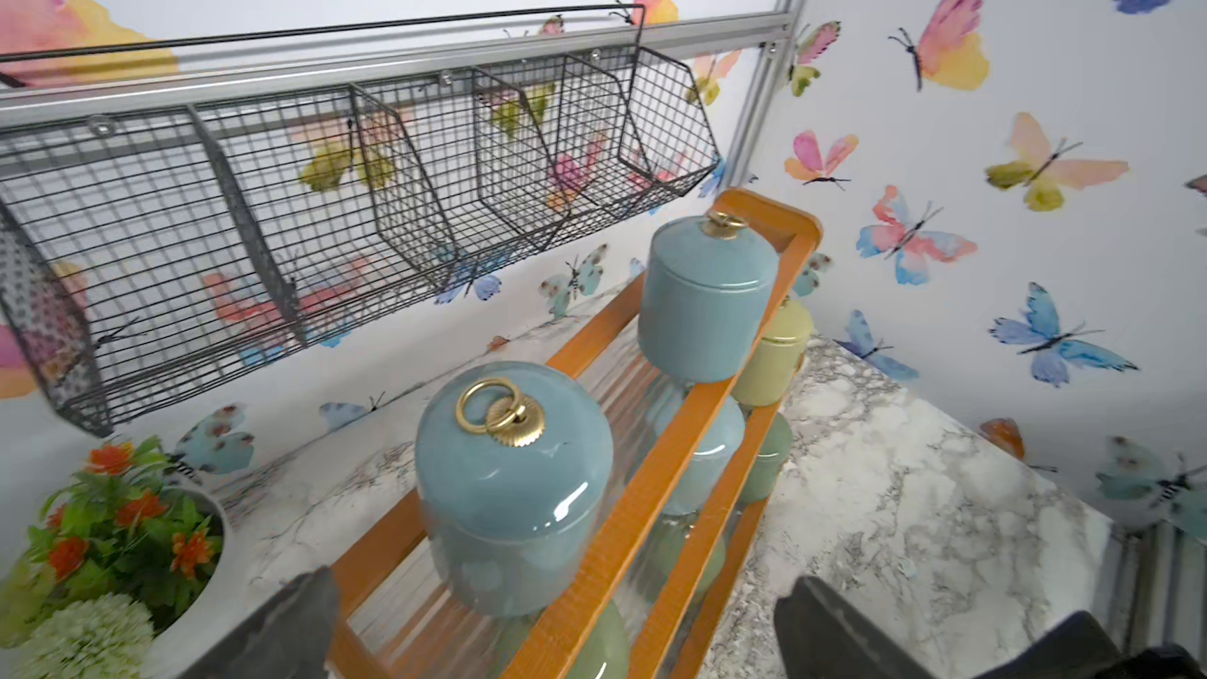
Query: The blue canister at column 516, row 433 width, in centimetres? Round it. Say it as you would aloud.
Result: Seven centimetres.
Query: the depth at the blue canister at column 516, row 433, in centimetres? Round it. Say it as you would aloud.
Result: Seventeen centimetres.
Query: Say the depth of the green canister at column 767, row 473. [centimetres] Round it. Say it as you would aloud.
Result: Fifty-one centimetres.
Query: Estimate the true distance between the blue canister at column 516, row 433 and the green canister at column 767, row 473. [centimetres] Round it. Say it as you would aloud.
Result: Forty-four centimetres.
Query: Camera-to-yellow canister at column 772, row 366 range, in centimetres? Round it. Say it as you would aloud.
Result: Forty-four centimetres.
